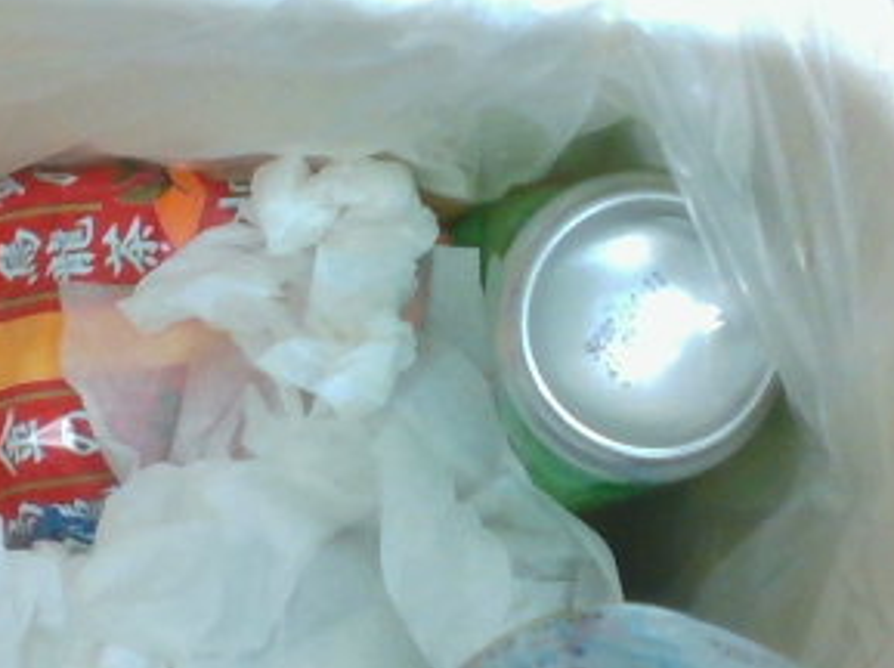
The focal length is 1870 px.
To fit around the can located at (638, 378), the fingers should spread 4.1 cm.
